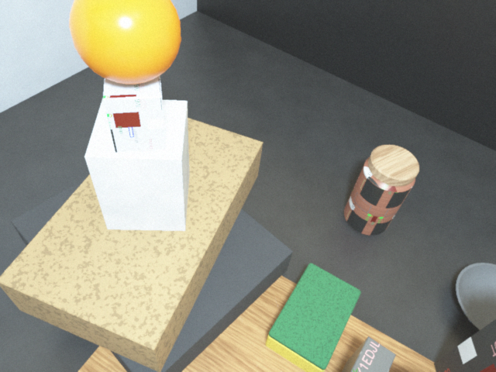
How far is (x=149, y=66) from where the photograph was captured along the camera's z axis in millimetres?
258

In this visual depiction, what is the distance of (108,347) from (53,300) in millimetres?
69

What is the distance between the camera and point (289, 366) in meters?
0.422

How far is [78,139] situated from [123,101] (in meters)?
0.371

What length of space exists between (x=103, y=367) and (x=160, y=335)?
126 mm

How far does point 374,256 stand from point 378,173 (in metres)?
0.121

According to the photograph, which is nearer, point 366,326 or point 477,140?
point 366,326

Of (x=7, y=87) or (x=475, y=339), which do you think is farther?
(x=7, y=87)

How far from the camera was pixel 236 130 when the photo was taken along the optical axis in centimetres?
65.1

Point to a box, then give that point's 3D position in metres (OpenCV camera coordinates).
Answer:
(135, 115), at (-0.080, -0.050, 0.289)

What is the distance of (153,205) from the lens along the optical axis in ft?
1.177

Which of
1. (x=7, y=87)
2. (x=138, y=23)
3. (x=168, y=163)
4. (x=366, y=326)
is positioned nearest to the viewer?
(x=138, y=23)

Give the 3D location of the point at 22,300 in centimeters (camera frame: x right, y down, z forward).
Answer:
(-19.9, 10.1, 35.8)

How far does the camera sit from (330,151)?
0.638 metres

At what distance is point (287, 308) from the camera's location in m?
0.427

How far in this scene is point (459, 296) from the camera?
0.470m

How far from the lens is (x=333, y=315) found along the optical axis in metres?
0.426

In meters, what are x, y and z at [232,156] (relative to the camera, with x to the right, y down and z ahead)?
(-0.018, -0.034, 0.461)
